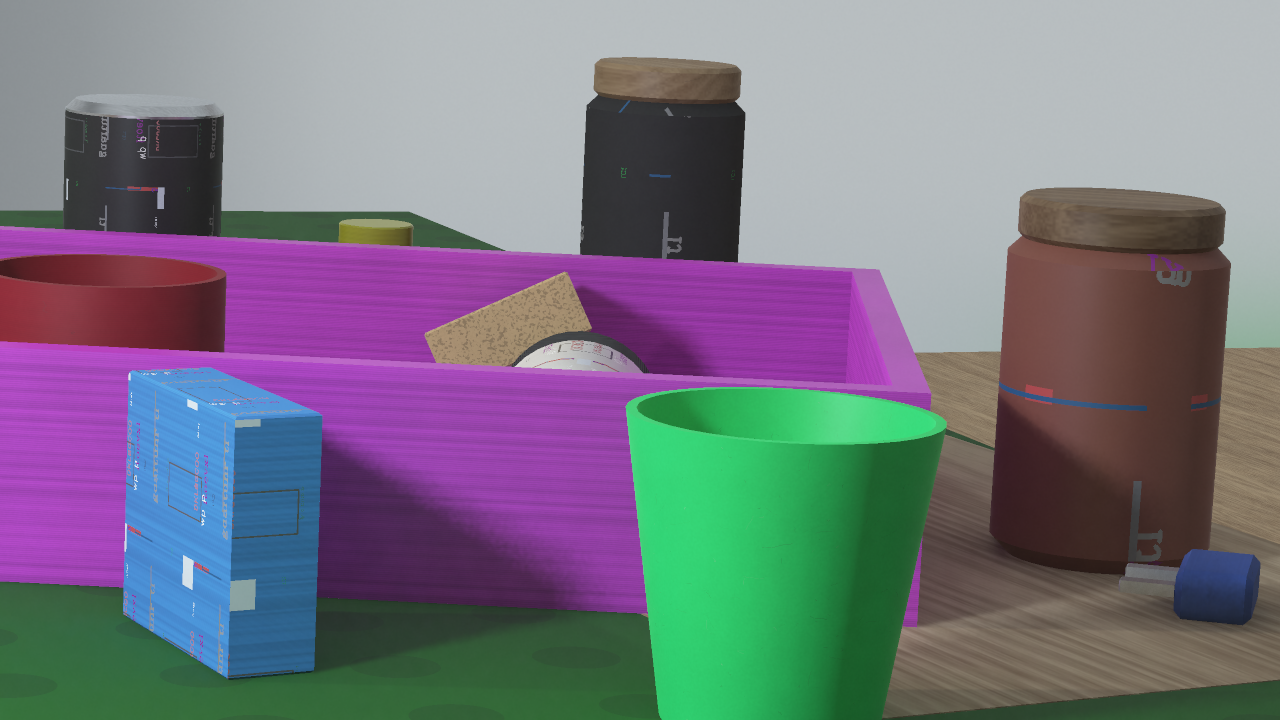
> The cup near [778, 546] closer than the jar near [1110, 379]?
Yes.
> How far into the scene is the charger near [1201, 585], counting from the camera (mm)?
1080 millimeters.
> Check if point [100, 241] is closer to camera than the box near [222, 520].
No.
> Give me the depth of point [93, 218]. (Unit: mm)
1390 millimeters.
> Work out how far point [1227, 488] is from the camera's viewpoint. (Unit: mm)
5113 millimeters.
